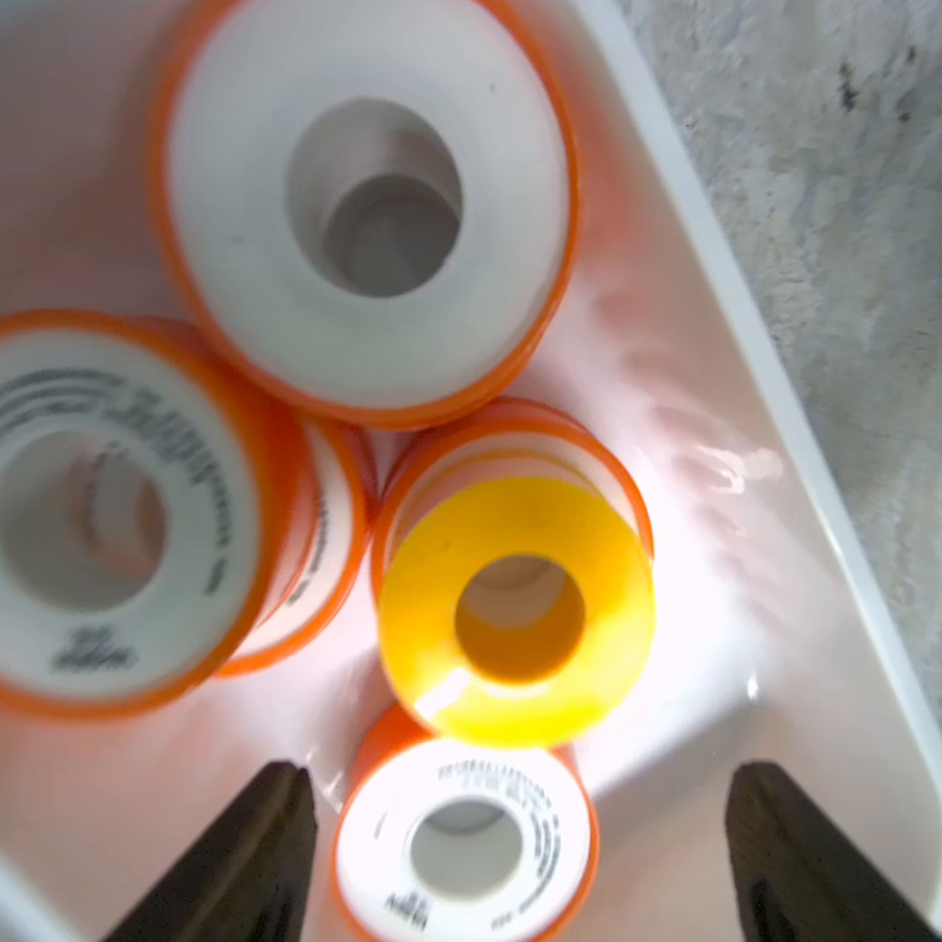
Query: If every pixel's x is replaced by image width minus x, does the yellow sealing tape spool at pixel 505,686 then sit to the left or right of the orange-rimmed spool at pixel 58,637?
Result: Left.
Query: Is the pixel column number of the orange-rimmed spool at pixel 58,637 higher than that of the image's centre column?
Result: No.
